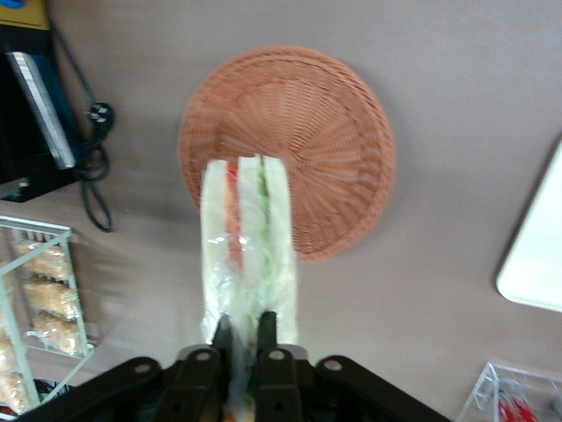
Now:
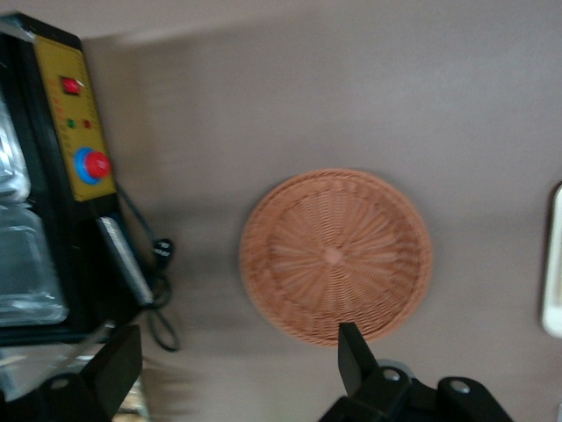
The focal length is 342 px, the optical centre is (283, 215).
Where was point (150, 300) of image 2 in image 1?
[71, 165]
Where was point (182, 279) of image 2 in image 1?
[121, 155]
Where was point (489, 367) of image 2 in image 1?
[426, 314]
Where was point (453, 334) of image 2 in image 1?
[399, 275]
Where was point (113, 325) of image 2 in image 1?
[27, 184]
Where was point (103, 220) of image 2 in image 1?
[15, 55]
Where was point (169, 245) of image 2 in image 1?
[107, 111]
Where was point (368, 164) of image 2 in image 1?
[350, 57]
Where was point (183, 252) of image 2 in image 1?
[126, 125]
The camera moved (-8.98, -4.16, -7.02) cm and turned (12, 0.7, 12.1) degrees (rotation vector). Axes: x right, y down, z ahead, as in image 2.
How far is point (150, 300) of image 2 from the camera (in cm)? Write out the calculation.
Match in image 1: (71, 165)
Lens distortion: small
With the camera's turn undone = (71, 165) rotated by (-12, -0.7, -12.1) degrees = (66, 283)
Disparity in x = 66 - 150 = -84 px
Pixels from centre = 66 - 283 = -217 px
Depth = (focal length × move right - pixels from centre × move ahead) / disparity = (342 × (-8.98) - (-217) × (-7.02)) / (-84) = (-3071.16 - 1523.34) / (-84) = -4594.5 / (-84) = 54.7 cm
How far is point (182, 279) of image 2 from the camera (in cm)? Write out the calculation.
Match in image 1: (121, 155)
Lens distortion: small
With the camera's turn undone = (121, 155) rotated by (-12, -0.7, -12.1) degrees = (115, 262)
Disparity in x = 115 - 182 = -67 px
Pixels from centre = 115 - 283 = -168 px
Depth = (focal length × move right - pixels from centre × move ahead) / disparity = (342 × (-8.98) - (-168) × (-7.02)) / (-67) = (-3071.16 - 1179.36) / (-67) = -4250.52 / (-67) = 63.4 cm
